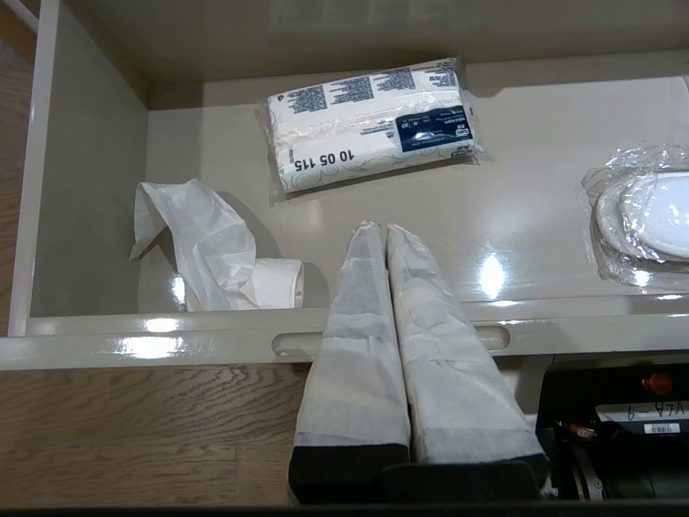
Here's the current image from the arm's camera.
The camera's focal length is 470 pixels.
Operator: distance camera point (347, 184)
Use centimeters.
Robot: Around 48.0 cm.
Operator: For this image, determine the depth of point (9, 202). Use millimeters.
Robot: Around 921 mm.
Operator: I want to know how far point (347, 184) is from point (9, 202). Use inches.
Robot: Around 31.7 in.
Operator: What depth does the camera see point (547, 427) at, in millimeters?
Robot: Around 567 mm.
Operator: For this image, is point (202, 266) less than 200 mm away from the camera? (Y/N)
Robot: N.
